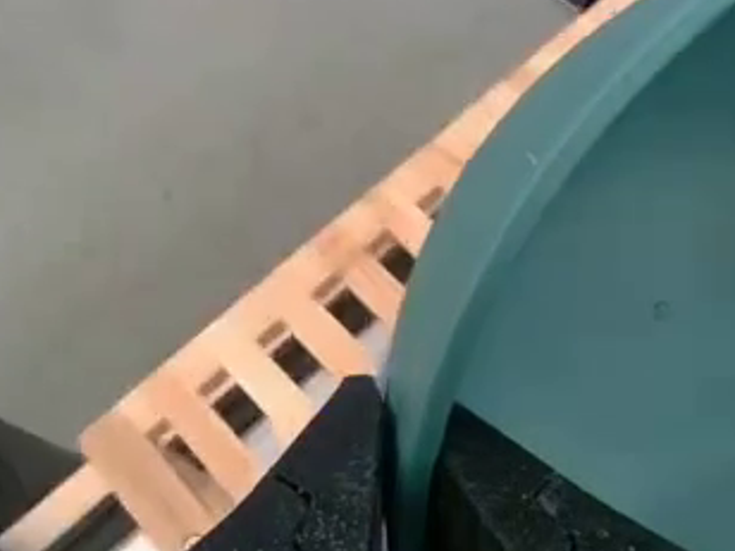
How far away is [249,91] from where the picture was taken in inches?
60.30

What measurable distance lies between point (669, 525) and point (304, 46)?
153.4 cm

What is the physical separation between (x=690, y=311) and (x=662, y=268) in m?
0.01

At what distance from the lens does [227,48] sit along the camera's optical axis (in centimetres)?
157.2

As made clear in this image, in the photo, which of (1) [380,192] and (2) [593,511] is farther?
(1) [380,192]

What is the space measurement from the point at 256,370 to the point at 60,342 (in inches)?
46.65

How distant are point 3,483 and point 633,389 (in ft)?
2.08

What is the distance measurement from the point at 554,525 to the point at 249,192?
1416 millimetres

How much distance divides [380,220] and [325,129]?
123.7 centimetres

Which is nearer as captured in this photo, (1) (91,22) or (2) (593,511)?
(2) (593,511)

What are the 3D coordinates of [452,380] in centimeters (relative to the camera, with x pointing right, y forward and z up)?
(0.9, 8.0, -1.1)

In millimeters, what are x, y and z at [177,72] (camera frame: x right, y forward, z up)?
(-388, 1549, 412)

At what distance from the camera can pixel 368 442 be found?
0.08 meters

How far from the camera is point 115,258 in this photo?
139.8 cm

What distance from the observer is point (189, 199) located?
1445mm

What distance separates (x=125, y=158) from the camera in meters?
1.48

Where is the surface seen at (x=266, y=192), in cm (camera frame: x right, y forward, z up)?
(-19.4, 145.0, 15.7)

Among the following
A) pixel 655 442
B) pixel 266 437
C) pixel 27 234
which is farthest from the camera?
pixel 27 234

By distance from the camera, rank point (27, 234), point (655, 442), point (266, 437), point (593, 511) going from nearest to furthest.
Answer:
point (593, 511), point (655, 442), point (266, 437), point (27, 234)

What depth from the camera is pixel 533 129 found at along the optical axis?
0.09 metres

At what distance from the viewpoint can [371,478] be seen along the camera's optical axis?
0.245 feet

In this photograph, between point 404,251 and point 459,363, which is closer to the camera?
point 459,363

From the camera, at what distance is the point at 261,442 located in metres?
0.26
